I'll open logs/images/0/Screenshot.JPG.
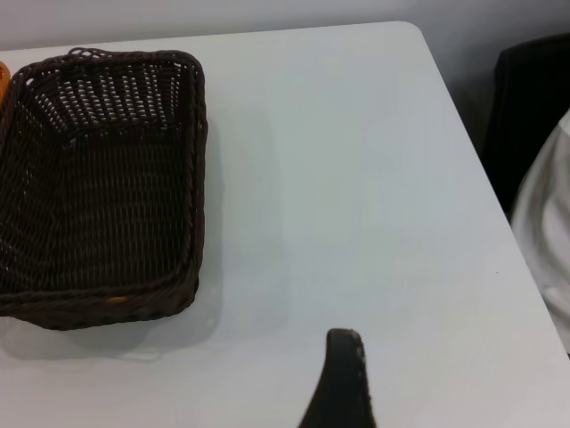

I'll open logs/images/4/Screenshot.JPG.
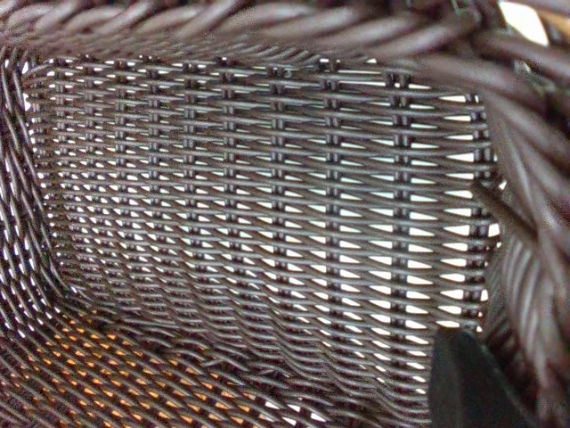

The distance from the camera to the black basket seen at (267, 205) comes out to 22.9 cm.
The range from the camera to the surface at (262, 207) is 23.1 cm.
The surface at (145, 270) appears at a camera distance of 26.8 cm.
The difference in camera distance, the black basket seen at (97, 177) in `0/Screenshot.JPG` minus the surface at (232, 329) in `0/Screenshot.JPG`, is 10.1 cm.
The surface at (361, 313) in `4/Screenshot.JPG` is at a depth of 21.6 cm.
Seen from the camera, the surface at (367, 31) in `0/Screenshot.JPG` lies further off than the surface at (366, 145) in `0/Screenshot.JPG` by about 11.9 cm.
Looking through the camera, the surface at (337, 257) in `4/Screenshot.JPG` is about 21.6 cm away.
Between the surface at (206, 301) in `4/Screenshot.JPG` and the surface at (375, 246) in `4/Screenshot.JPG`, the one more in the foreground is the surface at (375, 246) in `4/Screenshot.JPG`.
